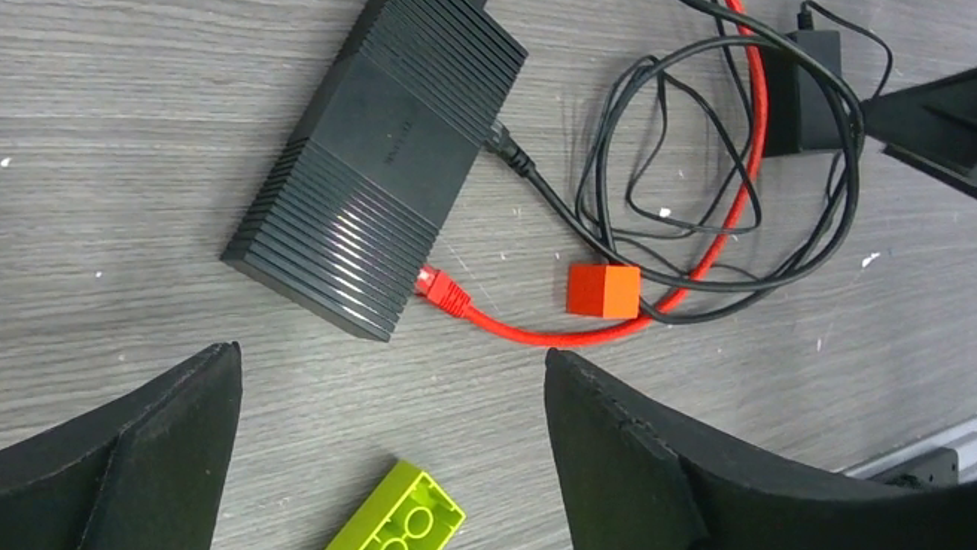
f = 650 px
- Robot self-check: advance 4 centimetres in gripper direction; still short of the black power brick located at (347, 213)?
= yes
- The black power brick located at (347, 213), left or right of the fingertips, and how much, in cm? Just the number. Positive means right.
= -1.7
